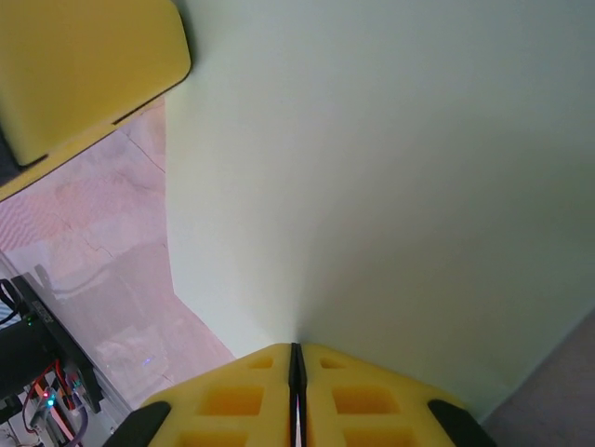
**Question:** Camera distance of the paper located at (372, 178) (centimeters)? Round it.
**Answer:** 6 cm

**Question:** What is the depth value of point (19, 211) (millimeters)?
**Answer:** 287 mm

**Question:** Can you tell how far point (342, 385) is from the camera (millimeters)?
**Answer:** 69 mm

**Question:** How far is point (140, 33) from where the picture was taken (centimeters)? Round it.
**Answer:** 7 cm

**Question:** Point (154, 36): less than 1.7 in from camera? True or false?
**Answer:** false

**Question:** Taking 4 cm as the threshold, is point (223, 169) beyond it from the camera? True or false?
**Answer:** true

